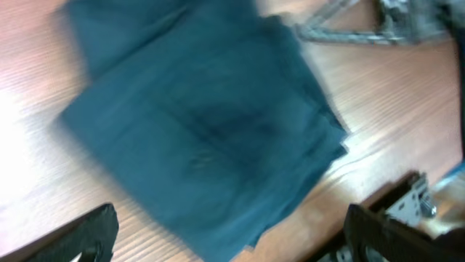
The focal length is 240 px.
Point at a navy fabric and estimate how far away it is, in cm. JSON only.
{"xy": [200, 116], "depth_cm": 27.9}
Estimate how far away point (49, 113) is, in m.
0.223
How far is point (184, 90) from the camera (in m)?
0.268
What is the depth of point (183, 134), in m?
0.274
